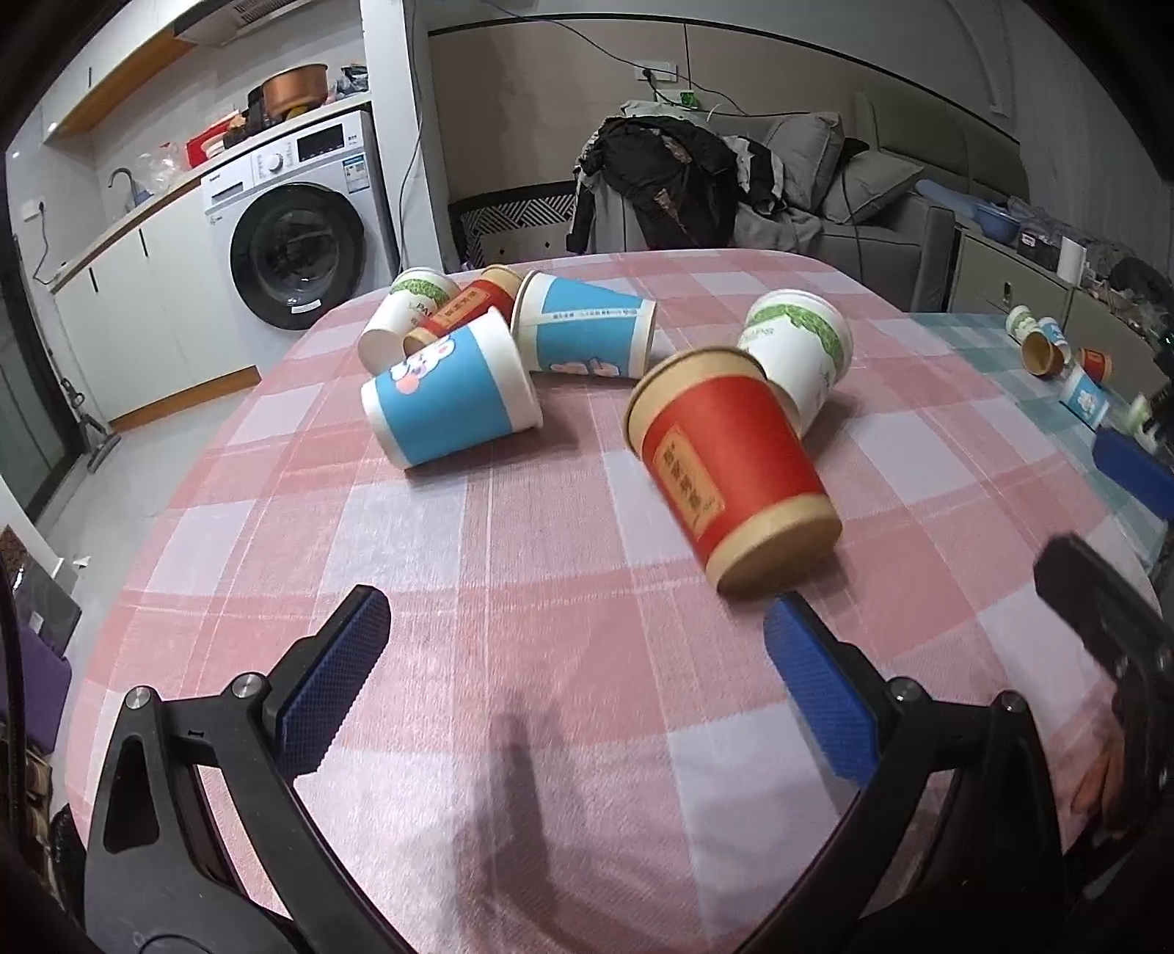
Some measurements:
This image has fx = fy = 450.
If the robot pushed the blue cup @ x=462, y=392 sideways toward the red paper cup @ x=719, y=448, would it push to the left or right, as seen by the camera?
Right.
If your gaze crosses the photo side to side and lands on the red paper cup @ x=719, y=448 earlier than the blue cup @ x=462, y=392, which edge is it heading toward, right or left?
Left.
